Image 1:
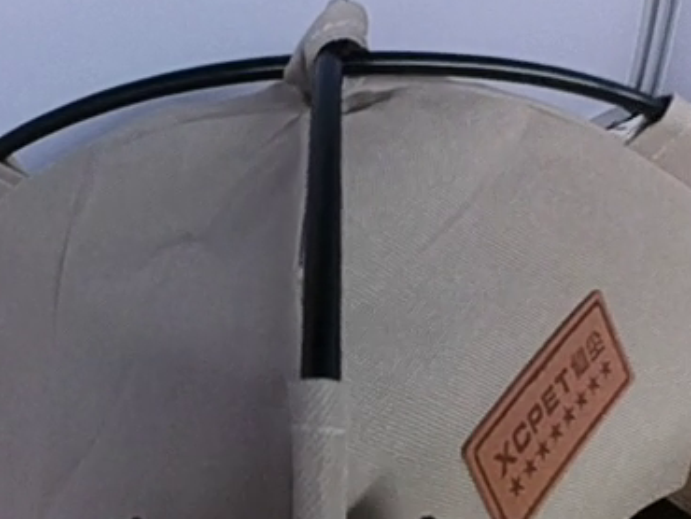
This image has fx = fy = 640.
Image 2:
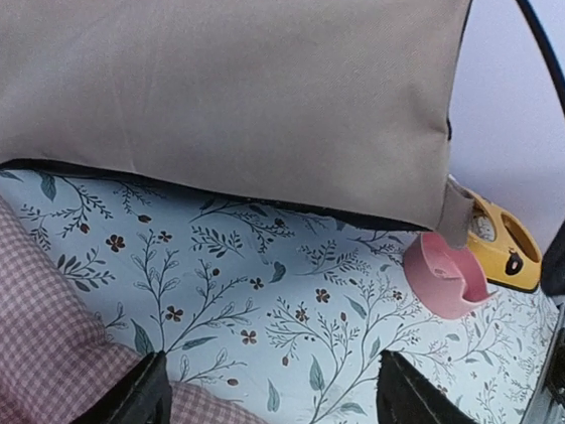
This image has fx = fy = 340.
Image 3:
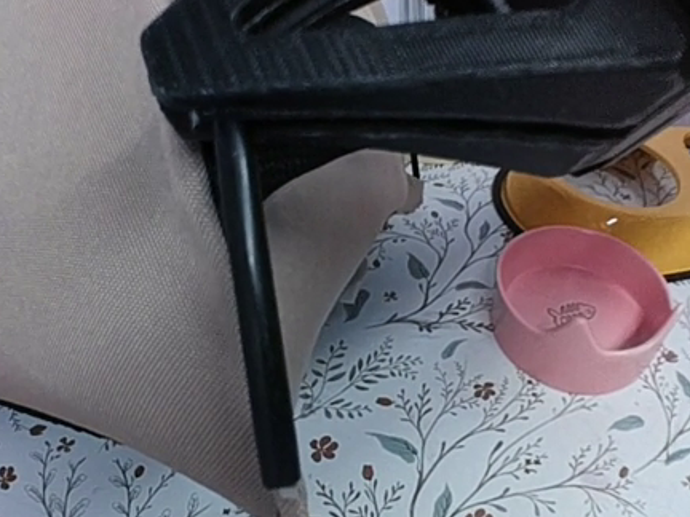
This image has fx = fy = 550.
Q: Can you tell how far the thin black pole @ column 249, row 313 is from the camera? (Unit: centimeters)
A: ~8.6 centimeters
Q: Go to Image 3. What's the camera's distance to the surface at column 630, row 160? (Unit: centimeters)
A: ~54.2 centimeters
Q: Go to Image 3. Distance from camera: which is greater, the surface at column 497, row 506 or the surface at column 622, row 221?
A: the surface at column 622, row 221
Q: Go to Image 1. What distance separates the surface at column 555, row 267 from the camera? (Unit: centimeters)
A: ~15.2 centimeters
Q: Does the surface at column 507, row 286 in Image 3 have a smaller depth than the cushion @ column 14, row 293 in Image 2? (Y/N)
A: N
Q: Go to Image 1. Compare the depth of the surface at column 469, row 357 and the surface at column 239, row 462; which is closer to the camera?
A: the surface at column 239, row 462
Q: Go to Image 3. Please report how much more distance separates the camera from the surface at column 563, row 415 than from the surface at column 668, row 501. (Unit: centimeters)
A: ~5.2 centimeters
